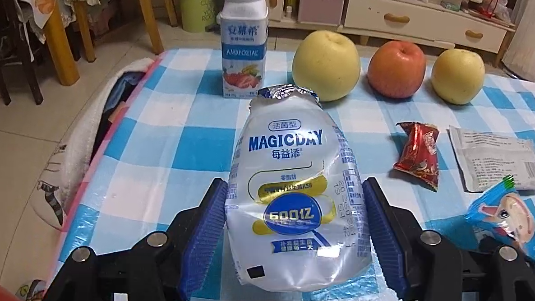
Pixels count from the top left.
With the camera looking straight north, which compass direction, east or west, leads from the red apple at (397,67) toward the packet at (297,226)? west
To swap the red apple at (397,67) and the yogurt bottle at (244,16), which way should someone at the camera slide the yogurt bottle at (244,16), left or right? right
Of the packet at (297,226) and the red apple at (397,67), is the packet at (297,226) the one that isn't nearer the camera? no
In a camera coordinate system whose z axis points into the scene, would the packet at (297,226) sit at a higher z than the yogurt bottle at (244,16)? no
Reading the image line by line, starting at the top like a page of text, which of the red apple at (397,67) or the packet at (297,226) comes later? the packet
